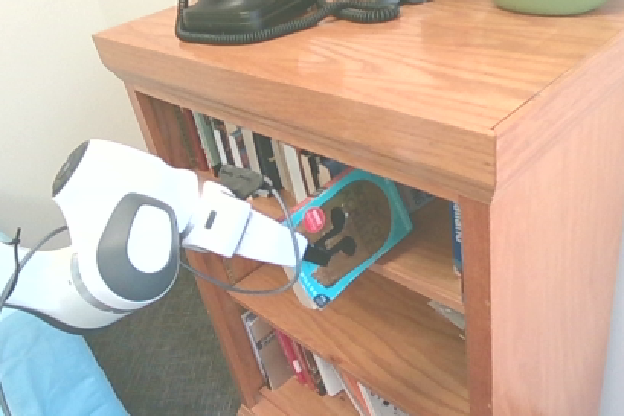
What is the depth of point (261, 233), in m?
0.653
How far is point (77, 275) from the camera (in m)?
0.583
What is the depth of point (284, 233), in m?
0.663
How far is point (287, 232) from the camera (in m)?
0.665
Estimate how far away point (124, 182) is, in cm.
60.6
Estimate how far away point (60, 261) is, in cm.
63.0
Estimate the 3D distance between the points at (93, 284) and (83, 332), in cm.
10.9
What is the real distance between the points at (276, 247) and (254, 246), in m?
0.026
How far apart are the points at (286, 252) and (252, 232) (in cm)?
4.4
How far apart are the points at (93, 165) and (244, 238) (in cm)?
17.1
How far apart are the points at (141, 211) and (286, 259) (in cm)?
16.7
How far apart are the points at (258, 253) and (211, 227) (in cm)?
5.9
